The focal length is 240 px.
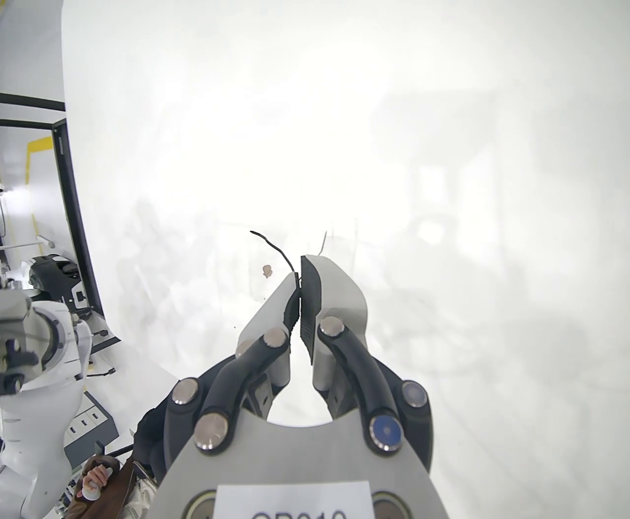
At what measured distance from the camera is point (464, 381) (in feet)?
0.578

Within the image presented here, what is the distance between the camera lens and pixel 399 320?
0.190 m

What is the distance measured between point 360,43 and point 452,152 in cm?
9.8

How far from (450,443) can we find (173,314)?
361 mm

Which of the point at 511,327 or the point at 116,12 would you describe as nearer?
the point at 511,327

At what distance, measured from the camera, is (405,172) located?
16.3 cm

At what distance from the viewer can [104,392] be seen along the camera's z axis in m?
2.142

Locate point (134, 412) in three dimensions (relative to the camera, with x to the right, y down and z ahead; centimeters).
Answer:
(-145.1, 135.1, 185.0)

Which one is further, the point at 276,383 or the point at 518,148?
the point at 518,148

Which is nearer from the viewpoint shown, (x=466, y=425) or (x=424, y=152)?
(x=424, y=152)

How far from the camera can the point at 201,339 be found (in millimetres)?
322

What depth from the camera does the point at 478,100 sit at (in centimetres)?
13.5

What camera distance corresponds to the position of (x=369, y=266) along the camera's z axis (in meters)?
0.191

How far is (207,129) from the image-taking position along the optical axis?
0.234m

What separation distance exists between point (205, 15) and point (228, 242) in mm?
220

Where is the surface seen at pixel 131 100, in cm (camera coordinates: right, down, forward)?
(-22.0, -18.5, 27.8)

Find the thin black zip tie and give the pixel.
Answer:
(278, 250)

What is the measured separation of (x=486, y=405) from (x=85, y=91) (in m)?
0.611
